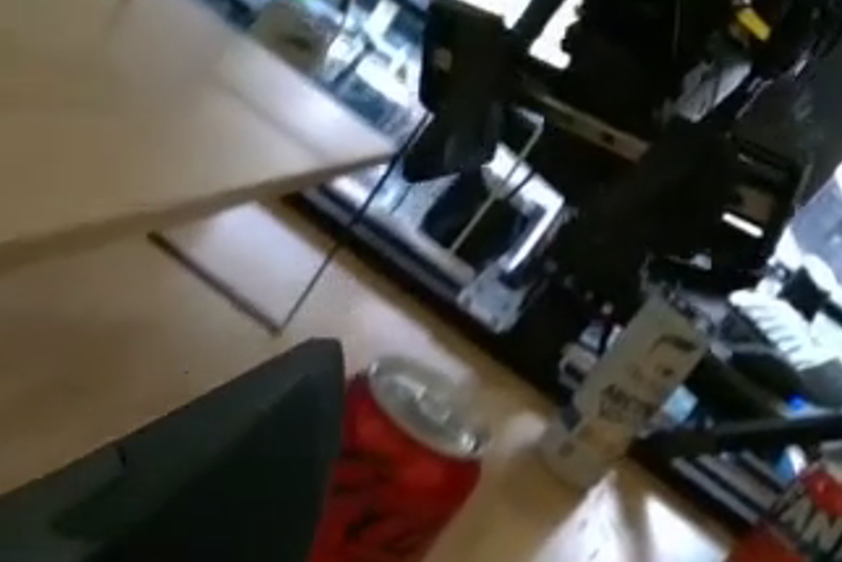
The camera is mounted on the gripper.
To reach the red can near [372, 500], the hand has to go left.
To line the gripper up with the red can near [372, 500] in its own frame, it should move 6.4 cm to the left and 13.0 cm down.
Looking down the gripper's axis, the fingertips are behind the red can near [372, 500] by 14.1 cm.
